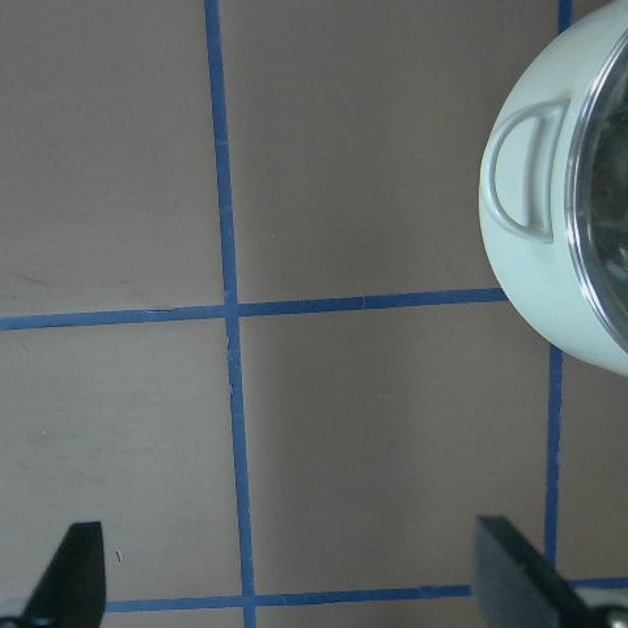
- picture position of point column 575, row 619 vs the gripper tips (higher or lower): Lower
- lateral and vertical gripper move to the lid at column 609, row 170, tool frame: Right by 9.2 in, up by 5.0 in
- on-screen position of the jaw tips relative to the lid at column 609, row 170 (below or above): Below
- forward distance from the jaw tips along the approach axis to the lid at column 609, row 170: 9.8 in
